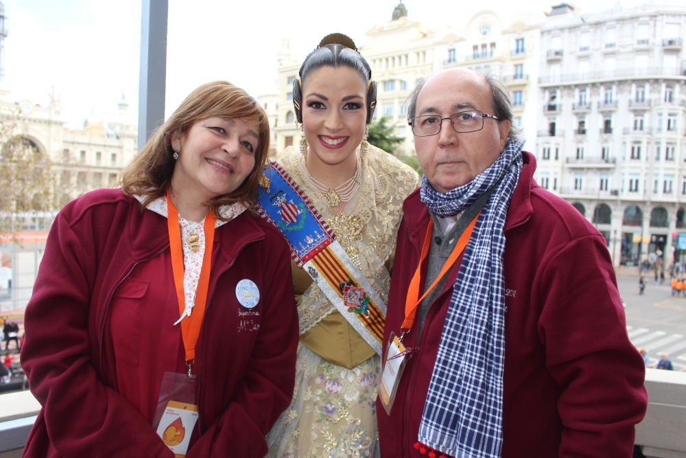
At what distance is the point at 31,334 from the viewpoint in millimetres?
1392

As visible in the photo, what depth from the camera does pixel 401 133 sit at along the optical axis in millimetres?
31281

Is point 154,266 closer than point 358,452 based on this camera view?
Yes

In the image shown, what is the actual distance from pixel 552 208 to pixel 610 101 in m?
30.4

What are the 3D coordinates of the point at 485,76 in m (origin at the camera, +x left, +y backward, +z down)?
(-0.48, -1.66, -0.51)

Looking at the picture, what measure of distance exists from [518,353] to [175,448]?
1.08m

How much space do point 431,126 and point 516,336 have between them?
0.72 m

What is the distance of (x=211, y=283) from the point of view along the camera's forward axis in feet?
5.14

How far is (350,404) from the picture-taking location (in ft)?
6.26

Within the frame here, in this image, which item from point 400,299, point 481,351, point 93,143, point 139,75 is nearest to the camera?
point 481,351

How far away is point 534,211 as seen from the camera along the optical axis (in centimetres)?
146

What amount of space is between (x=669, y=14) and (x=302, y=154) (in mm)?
30307

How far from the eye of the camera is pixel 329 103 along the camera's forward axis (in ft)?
6.73

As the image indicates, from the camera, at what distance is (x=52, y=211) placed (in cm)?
1256

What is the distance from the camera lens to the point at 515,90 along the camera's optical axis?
95.9ft

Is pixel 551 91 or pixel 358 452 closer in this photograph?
pixel 358 452

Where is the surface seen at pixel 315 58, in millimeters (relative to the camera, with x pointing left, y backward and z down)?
(113, -2062, -709)

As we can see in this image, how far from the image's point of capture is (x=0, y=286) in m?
11.0

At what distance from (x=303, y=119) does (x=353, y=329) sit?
2.98ft

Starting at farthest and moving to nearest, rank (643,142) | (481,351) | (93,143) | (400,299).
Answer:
1. (643,142)
2. (93,143)
3. (400,299)
4. (481,351)

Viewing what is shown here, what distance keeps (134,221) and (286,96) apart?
26.9m

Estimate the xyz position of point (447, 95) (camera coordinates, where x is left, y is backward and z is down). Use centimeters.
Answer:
(-34, -162, -44)

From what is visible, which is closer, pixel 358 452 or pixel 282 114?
pixel 358 452
